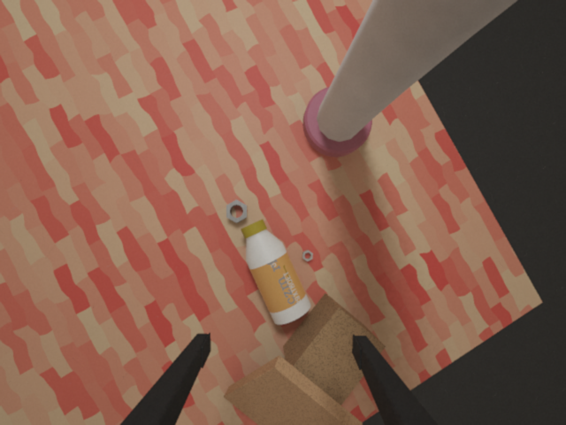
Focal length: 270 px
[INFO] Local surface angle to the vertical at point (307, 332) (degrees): 0
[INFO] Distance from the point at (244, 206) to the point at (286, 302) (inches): 5
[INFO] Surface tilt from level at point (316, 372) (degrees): 0
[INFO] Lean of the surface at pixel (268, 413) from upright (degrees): 52
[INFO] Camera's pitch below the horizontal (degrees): 85
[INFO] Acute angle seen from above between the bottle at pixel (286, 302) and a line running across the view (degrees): 65
